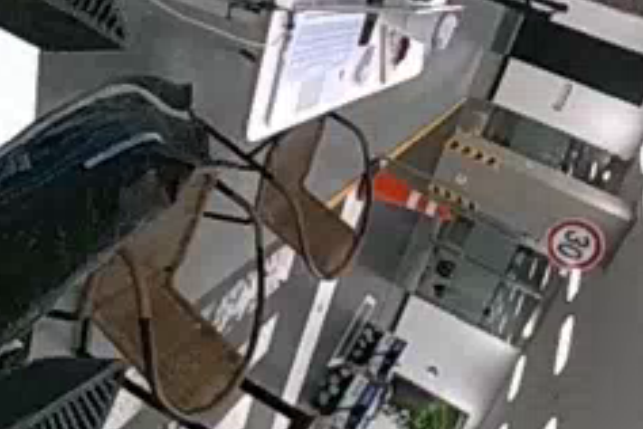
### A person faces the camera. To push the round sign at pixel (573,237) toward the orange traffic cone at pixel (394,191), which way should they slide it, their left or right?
right

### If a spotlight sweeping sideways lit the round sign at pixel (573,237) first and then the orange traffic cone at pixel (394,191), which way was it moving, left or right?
left

